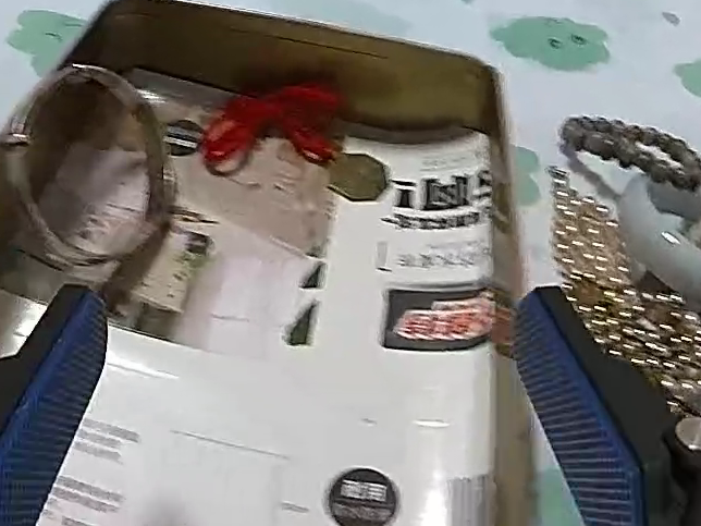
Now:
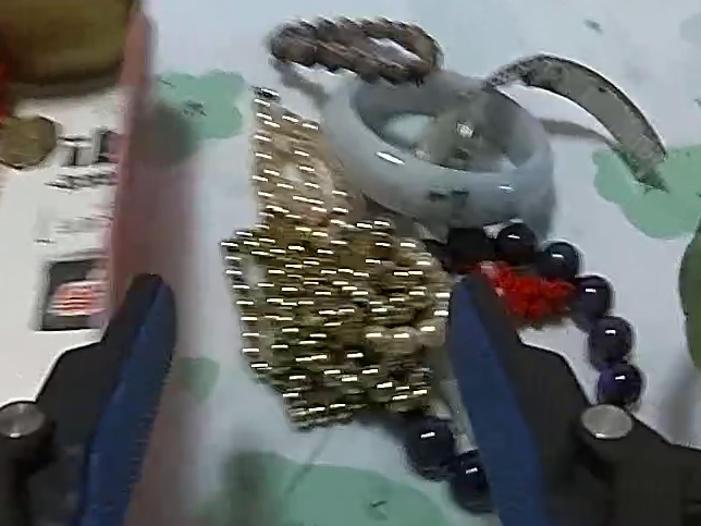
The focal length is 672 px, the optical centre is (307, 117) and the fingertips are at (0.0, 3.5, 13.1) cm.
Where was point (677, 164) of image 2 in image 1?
out of view
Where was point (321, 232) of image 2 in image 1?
[620, 298]
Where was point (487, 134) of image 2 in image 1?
out of view
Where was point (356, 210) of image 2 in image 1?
[645, 285]
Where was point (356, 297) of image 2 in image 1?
[655, 353]
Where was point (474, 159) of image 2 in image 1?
out of view
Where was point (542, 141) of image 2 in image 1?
out of view
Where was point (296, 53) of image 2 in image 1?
[590, 144]
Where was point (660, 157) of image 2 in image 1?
out of view
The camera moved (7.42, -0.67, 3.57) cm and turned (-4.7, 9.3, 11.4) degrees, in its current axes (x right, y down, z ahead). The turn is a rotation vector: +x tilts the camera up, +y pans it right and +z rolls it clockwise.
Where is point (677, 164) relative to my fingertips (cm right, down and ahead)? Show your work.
Same point in image 1: out of view, so can't triangulate
Depth ≈ 21.7 cm
Right of the camera ≈ 13.5 cm
Down from the camera ≈ 1.7 cm
From the fingertips = (right, down, depth) − fingertips = (13.5, 1.7, 21.7) − (0.0, 3.5, 13.1) = (13.5, -1.8, 8.6) cm
Would closing now pinch that exact spot? no
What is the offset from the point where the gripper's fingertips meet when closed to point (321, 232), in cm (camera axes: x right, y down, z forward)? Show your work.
Same point in image 1: (620, 298)
Lens distortion: too large to triangulate
Depth ≈ 18.1 cm
Right of the camera = (x − centre x) × depth / focal length = (321 − 307) × 18.1 / 672 = 0.4 cm
Down from the camera = (y − centre y) × depth / focal length = (232 − 117) × 18.1 / 672 = 3.1 cm
From the fingertips = (right, down, depth) − fingertips = (0.4, 3.1, 18.1) − (0.0, 3.5, 13.1) = (0.4, -0.4, 5.0) cm
Would closing now pinch that exact spot? no
